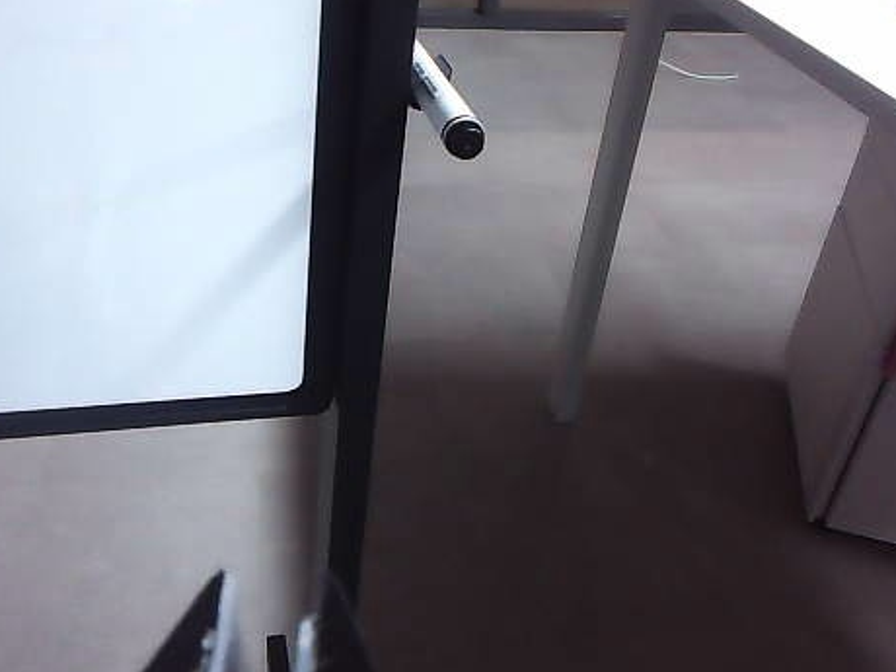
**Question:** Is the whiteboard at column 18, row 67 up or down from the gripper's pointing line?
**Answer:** down

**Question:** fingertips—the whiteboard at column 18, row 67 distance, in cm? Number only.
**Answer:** 30.2

